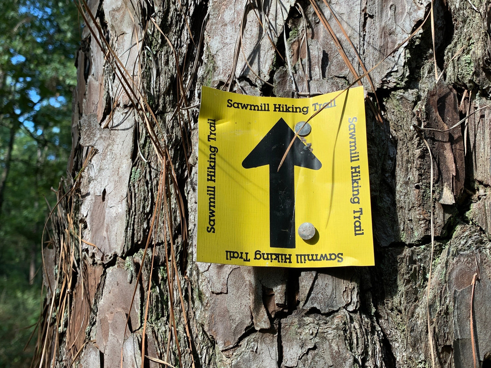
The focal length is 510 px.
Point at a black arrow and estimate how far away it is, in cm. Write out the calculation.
Location: (281, 178)
Edge pixels: (280, 118), (282, 247)
Span in pixels = √((282 − 280)² + (247 − 118)²) = 129 px
Actual span ≈ 8.4 cm
Distance = focal length × actual span / span in pixels = 510 × 8.4 / 129 = 33.2 cm
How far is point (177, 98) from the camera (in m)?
0.370
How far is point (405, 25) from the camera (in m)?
0.342
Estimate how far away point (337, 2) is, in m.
0.353
